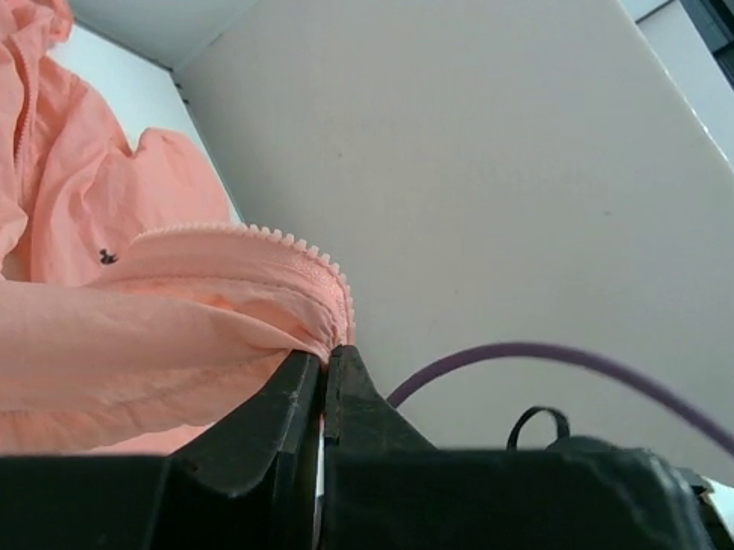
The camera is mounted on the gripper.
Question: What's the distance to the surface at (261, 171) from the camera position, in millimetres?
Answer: Close to 898 millimetres.

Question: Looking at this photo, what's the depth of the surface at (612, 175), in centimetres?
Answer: The depth is 72.9 centimetres.

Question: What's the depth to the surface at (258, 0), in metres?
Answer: It's 0.882 metres away.

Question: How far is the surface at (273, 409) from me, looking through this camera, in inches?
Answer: I'd say 3.9 inches.

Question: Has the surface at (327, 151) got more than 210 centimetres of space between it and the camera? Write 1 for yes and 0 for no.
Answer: 0

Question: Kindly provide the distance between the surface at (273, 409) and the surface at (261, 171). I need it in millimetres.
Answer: It's about 833 millimetres.

